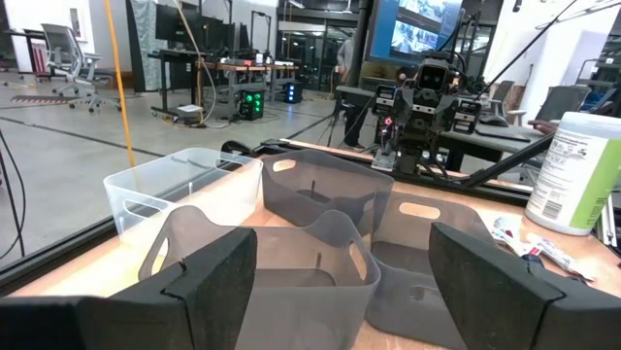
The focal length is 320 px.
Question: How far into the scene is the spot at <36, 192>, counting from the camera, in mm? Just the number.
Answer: 2200

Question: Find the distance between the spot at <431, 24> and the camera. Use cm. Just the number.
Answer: 131.6

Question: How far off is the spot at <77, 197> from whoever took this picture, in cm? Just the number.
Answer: 220.0

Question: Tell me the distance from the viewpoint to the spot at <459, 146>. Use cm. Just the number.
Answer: 109.4

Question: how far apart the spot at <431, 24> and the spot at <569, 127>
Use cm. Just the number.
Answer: 93.7

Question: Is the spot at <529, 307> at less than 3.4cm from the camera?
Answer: No.

